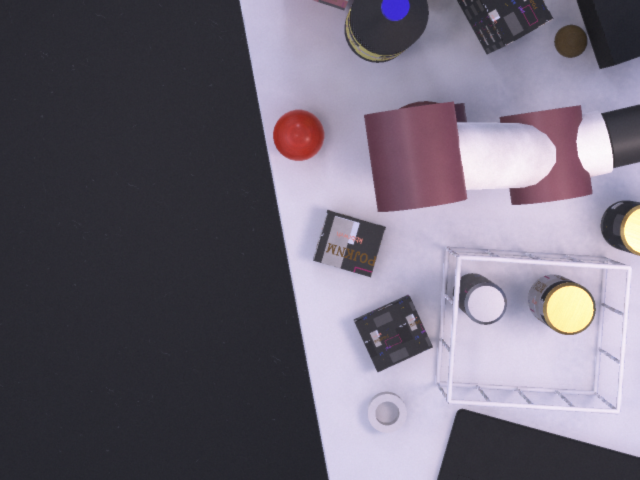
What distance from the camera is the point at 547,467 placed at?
75.30 inches

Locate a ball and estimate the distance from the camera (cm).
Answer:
[298,135], 182.1 cm

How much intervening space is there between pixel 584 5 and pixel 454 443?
59.7cm

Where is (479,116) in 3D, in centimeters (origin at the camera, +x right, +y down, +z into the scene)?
(21.0, -16.3, 189.2)

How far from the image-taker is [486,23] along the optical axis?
176.4 cm

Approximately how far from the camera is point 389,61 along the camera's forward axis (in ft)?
6.18

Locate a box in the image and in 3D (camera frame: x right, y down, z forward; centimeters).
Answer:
[393, 333], at (9.6, 12.2, 188.0)

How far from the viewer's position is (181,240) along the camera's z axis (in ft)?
9.01

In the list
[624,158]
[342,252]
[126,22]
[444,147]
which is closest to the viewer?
[444,147]

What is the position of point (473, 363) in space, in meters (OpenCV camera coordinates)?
(0.204, 0.164, 1.913)

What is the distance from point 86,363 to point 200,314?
0.781 ft

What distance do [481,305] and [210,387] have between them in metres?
1.09

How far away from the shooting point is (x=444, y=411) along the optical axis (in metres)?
1.92

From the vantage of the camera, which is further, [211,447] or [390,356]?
[211,447]

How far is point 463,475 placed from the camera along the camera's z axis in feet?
6.27

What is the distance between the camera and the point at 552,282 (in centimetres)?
182.7

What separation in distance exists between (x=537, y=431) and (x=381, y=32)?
0.61 metres

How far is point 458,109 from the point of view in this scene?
174.9 centimetres

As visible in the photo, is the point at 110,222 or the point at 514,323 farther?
the point at 110,222
